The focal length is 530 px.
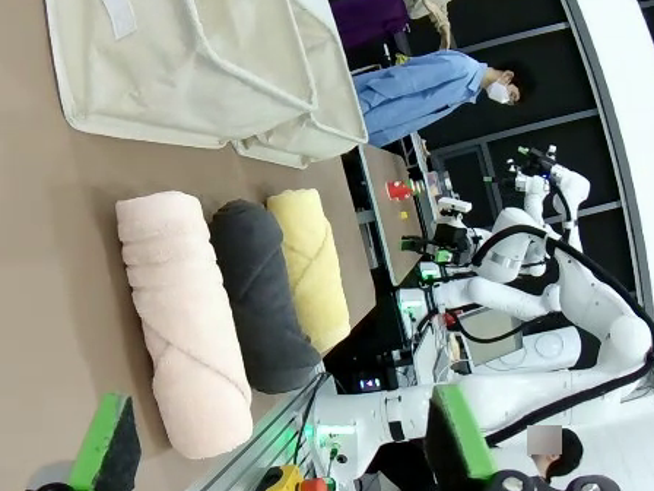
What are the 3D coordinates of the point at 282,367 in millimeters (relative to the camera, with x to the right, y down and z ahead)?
(-45, 126, 537)

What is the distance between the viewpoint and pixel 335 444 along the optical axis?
1.022 meters

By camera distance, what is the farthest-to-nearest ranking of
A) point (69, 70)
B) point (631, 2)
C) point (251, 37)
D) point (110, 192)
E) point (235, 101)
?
1. point (631, 2)
2. point (251, 37)
3. point (235, 101)
4. point (110, 192)
5. point (69, 70)

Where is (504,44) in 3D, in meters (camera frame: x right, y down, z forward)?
(1.449, -1.602, 3.911)

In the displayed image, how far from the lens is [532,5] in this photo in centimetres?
375.0

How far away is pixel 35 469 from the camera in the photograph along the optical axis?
0.279 m

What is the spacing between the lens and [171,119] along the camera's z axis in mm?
441

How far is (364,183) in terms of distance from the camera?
2136mm

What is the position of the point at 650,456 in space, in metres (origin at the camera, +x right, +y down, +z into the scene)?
(2.379, 1.490, 3.135)

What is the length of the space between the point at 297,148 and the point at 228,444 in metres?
0.471

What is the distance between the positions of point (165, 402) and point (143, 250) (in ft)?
0.400

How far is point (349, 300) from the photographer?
1.029 metres

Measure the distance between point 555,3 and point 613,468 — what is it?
3522 millimetres

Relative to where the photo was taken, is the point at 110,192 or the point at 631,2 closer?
the point at 110,192

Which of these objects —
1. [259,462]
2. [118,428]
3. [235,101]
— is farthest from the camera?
[259,462]

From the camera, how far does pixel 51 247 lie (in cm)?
34.4

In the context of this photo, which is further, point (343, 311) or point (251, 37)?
point (343, 311)

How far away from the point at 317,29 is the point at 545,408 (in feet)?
2.564

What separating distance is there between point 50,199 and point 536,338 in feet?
13.920

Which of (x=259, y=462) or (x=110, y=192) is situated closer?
(x=110, y=192)

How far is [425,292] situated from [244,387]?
180.9cm

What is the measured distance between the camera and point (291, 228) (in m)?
0.701

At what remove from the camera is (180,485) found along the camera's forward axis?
412mm
